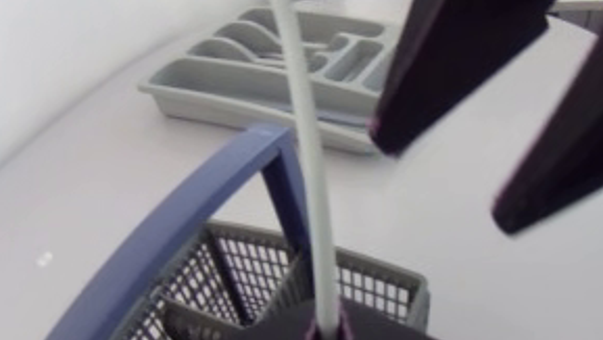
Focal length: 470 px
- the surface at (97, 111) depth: 714 millimeters
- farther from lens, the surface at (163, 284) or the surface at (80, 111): the surface at (80, 111)
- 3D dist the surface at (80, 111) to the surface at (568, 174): 775 millimeters
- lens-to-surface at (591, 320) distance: 315 millimeters
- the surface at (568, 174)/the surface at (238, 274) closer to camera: the surface at (568, 174)
